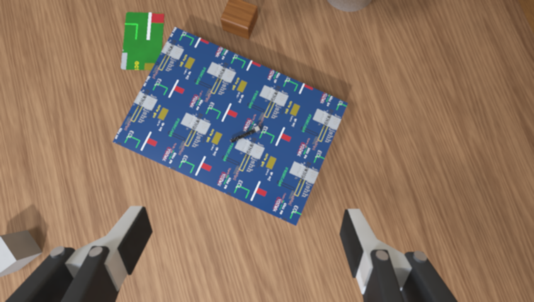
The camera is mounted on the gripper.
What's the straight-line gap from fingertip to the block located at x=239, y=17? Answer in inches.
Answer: Close to 11.8 in.
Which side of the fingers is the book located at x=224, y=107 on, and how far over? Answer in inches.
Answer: My estimate is 1.7 in to the left.
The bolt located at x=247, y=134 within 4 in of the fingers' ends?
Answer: no
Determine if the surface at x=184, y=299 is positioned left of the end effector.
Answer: yes
